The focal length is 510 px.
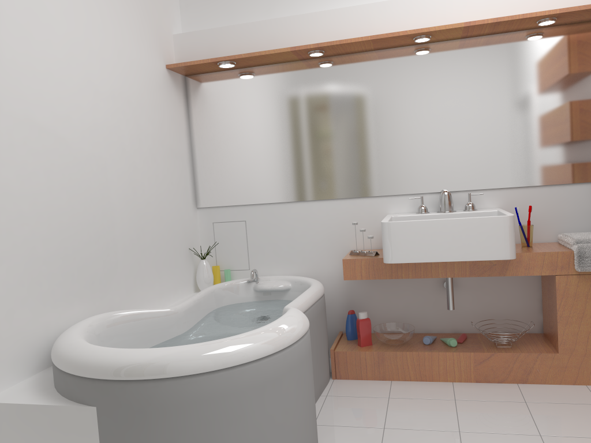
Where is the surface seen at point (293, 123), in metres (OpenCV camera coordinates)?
(-0.01, -0.63, 3.27)

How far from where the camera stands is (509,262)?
8.86ft

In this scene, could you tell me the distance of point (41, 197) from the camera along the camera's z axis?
2081 millimetres

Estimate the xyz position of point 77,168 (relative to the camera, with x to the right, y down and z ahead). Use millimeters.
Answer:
(-983, -241, 2309)

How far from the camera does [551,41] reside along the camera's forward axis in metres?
2.87

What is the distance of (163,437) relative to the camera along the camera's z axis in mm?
1608

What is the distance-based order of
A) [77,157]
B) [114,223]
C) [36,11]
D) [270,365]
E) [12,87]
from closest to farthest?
[270,365]
[12,87]
[36,11]
[77,157]
[114,223]

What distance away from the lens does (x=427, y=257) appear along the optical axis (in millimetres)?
2617

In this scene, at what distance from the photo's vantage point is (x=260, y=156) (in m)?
3.35

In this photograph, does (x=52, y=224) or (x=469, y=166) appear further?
(x=469, y=166)

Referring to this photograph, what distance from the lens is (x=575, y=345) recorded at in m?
2.66

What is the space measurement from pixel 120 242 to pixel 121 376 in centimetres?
112

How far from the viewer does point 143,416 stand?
1.60 meters

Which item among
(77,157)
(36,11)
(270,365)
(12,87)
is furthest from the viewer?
(77,157)

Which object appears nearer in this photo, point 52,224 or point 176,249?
point 52,224

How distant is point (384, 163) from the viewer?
3158 mm

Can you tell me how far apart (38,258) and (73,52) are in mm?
953

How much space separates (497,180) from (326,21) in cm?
138

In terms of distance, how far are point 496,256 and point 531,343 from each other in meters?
0.69

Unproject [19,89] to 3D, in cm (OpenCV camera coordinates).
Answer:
(-108, -51, 200)

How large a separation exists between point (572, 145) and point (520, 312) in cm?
102

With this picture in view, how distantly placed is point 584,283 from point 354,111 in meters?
1.60

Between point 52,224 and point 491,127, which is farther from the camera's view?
point 491,127
